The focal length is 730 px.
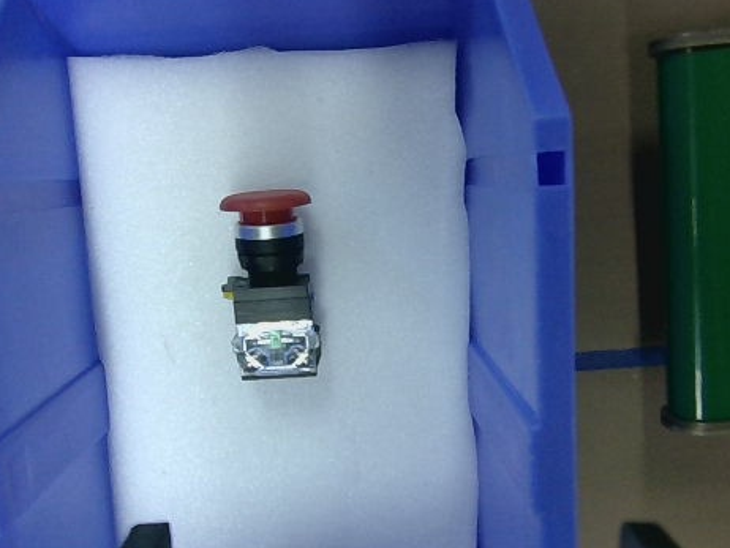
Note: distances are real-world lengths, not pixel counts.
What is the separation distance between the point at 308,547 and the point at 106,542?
0.09 metres

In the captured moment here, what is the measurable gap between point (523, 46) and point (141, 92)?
16.9cm

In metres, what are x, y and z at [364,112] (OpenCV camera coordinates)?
(0.000, -0.071, 0.323)

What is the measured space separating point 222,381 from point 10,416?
0.10 meters

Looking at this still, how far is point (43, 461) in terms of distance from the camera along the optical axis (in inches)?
10.72

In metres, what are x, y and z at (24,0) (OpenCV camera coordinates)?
(-0.130, -0.105, 0.277)

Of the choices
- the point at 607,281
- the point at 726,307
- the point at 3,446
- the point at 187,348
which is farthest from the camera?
the point at 607,281

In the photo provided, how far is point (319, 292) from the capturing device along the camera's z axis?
0.33 m

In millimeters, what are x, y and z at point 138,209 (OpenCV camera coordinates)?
(-101, -29, 325)

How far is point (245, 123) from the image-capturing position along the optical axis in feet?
1.06

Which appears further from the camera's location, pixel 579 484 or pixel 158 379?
pixel 579 484

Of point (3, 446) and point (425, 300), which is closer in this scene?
point (3, 446)

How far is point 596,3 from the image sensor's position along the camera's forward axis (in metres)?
0.35

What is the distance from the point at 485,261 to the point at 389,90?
8.7 cm

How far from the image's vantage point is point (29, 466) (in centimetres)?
26.1

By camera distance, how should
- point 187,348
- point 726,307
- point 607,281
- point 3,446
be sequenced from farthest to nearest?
point 607,281 > point 187,348 > point 726,307 > point 3,446

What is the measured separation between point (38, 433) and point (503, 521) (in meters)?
0.18

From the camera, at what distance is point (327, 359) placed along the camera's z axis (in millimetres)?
338

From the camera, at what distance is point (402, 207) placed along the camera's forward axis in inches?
12.95

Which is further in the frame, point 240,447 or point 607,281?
point 607,281

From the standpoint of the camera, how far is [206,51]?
31.9 cm

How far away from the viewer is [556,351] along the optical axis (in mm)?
230

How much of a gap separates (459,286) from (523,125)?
116 mm
